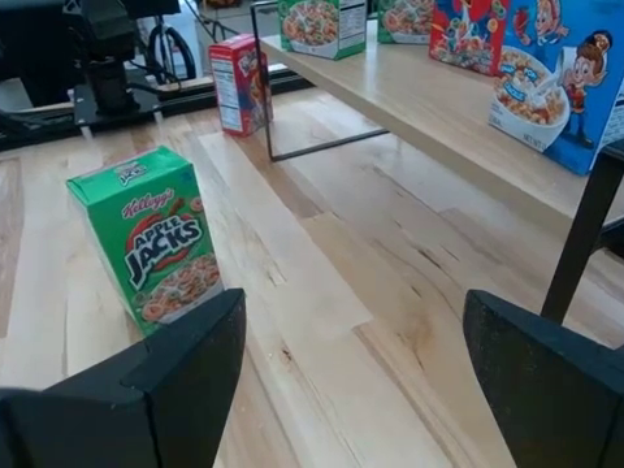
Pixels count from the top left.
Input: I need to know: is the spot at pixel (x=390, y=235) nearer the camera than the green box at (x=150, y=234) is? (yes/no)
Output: no
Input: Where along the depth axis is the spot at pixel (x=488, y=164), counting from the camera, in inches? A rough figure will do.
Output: Estimated at 8 inches.
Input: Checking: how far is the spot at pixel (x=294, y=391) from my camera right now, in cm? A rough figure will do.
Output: Estimated at 28 centimeters.
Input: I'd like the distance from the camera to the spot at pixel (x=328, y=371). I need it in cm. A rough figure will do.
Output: About 29 centimeters.
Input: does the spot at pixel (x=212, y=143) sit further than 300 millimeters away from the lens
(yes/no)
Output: yes
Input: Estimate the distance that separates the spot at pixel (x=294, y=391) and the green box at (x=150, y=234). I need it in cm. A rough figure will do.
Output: approx 14 centimeters
